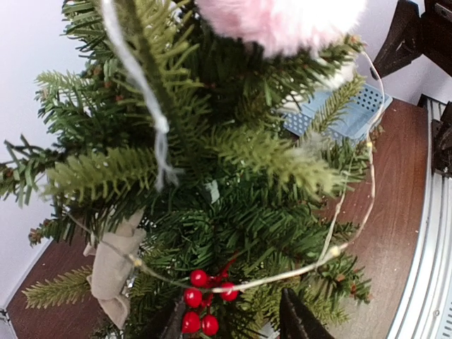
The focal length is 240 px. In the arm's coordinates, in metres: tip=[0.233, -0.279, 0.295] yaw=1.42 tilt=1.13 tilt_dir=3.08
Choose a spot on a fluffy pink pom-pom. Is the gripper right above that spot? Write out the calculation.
Fluffy pink pom-pom: at (284, 26)
Going straight down, the gripper lands at: (267, 329)
Offset right in the picture ≈ 0.029 m
Offset up in the picture ≈ 0.039 m
Picture right, in the arm's axes = (cos(yaw), sin(yaw)) = (cos(1.42), sin(1.42)) = (0.150, 0.989)
Picture up, in the arm's axes = (-sin(yaw), cos(yaw)) = (-0.989, 0.150)
Move = offset right × picture right + offset up × picture up = 0.029 × (0.150, 0.989) + 0.039 × (-0.989, 0.150) = (-0.034, 0.035) m
Goal = tip + move = (0.233, -0.279) + (-0.034, 0.035) = (0.199, -0.244) m
Length of the move = √((-0.034)² + 0.035²) = 0.049 m
Lined up (within 0.02 m)? 0.049 ≥ 0.02, so no
